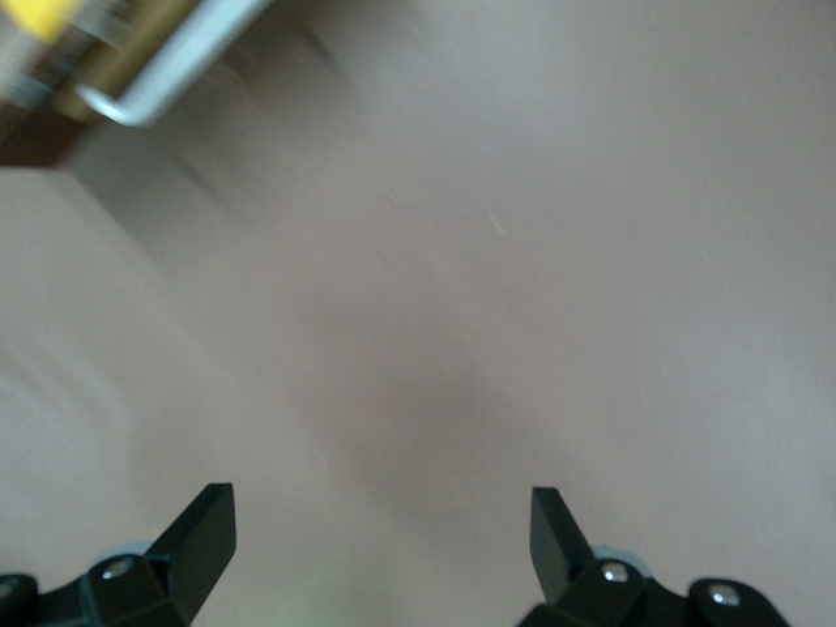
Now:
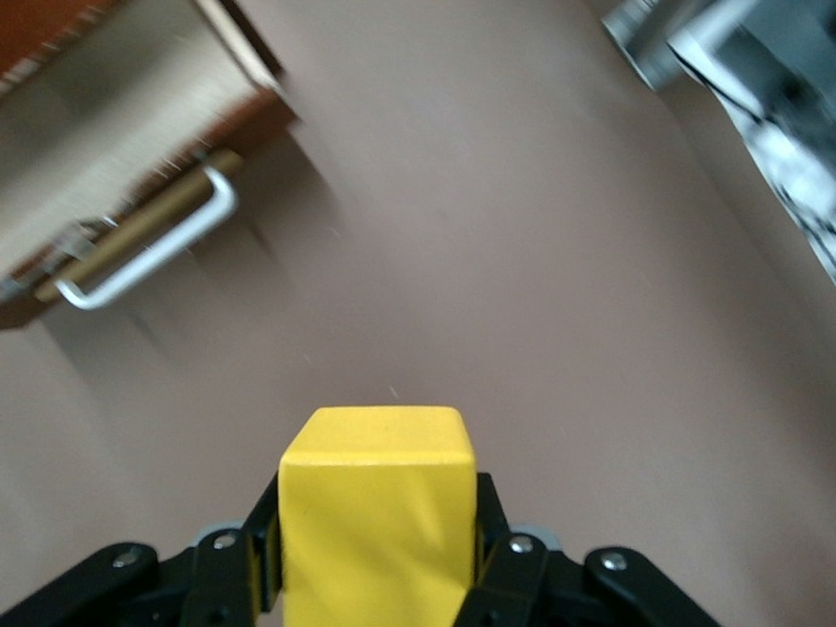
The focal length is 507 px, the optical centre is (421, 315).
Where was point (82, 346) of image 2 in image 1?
[128, 204]
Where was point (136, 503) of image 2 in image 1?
[214, 375]
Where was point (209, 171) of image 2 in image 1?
out of view
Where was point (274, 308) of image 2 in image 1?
[346, 137]
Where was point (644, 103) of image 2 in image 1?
out of view
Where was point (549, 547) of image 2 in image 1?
on the gripper
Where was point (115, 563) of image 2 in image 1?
on the gripper
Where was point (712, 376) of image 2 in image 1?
out of view
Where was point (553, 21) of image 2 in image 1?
out of view
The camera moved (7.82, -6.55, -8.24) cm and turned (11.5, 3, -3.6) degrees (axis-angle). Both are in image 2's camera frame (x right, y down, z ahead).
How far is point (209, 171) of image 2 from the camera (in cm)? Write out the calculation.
Same point in image 1: out of view, so can't triangulate
Depth by eye ≈ 40.6 cm
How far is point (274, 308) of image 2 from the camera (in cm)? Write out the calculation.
Same point in image 1: (346, 137)
Lens distortion: small
With the camera's turn undone = (346, 137) rotated by (-11.5, -3, 3.6) degrees = (331, 239)
Parallax in y = 239 − 308 = -69 px
Pixels from centre = 239 − 315 = -76 px
Depth = (focal length × move down − pixels from centre × move ahead) / parallax = (507 × (-6.55) − (-76) × (-8.24)) / (-69) = (-3320.85 − 626.24) / (-69) = -3947.09 / (-69) = 57.2 cm
